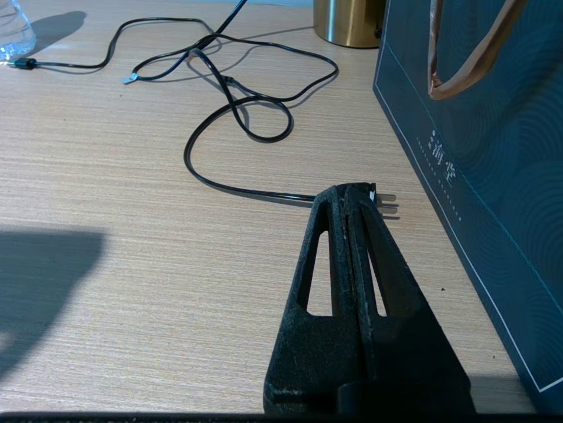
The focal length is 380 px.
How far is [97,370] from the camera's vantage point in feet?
0.719

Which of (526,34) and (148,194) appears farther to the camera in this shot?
(148,194)

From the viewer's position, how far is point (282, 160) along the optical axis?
32.4cm

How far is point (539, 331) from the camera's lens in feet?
0.592

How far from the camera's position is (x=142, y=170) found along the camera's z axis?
1.072 feet

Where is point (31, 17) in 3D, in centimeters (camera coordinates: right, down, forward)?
(-33.0, -25.6, 52.5)

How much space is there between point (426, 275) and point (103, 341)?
8.08 inches

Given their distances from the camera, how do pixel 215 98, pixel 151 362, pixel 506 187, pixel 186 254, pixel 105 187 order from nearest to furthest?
pixel 506 187 < pixel 151 362 < pixel 186 254 < pixel 105 187 < pixel 215 98

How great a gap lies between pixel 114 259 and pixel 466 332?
236 mm

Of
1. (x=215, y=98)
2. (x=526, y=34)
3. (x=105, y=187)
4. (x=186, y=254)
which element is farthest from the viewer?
(x=215, y=98)

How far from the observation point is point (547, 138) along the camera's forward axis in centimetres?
15.6

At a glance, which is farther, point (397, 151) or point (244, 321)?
point (397, 151)

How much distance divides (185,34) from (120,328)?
1.228 feet

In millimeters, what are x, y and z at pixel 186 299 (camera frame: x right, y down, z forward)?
(-59, 56, 245)

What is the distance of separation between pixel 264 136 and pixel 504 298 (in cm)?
23.2

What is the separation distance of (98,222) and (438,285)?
24.8 centimetres

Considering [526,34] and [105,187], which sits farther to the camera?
[105,187]

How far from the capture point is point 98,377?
21.7 centimetres

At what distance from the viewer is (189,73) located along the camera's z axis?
418mm

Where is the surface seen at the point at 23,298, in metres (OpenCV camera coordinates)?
(-0.164, 0.056, 0.253)

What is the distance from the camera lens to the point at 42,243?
0.283m

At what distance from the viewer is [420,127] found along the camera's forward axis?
0.910ft
